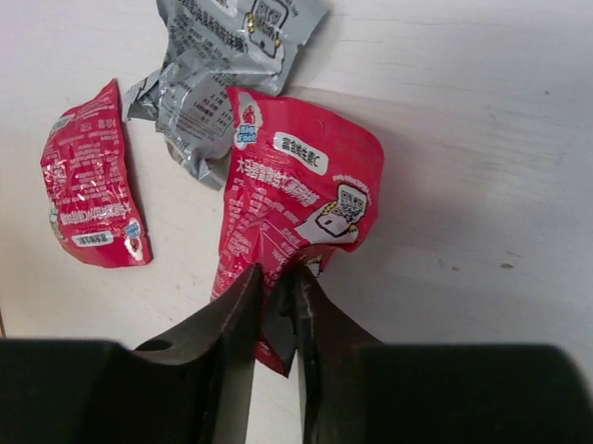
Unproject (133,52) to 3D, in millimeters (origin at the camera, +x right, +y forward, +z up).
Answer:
(-86, 208, 90)

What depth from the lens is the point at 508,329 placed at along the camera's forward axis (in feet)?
0.40

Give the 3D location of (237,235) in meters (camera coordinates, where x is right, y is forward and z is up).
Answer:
(-0.020, 0.136, -0.005)

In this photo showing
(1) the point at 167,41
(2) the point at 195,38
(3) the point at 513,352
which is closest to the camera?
(3) the point at 513,352

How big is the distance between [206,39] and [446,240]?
0.398 ft

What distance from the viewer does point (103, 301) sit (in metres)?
0.27

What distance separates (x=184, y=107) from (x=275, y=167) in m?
0.06

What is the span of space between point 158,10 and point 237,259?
12.5cm

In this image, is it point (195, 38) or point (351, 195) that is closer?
point (351, 195)

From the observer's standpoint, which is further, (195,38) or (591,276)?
(195,38)

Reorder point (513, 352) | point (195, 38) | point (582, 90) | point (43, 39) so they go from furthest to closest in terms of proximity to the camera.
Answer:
1. point (43, 39)
2. point (195, 38)
3. point (582, 90)
4. point (513, 352)

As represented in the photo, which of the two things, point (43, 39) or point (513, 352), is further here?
point (43, 39)

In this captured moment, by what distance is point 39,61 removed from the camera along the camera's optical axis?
0.881ft

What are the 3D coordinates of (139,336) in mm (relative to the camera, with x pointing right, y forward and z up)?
(-100, 247, -73)

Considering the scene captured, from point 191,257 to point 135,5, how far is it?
13.2 cm

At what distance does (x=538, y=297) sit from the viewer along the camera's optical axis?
0.376 ft

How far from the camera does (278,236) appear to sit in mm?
127

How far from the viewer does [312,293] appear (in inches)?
4.41

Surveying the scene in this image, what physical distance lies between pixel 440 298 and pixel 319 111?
7.4 centimetres

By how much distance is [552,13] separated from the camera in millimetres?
103

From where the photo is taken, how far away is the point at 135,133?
21.6cm

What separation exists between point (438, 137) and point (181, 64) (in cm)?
10.8

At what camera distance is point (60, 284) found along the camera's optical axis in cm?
30.3
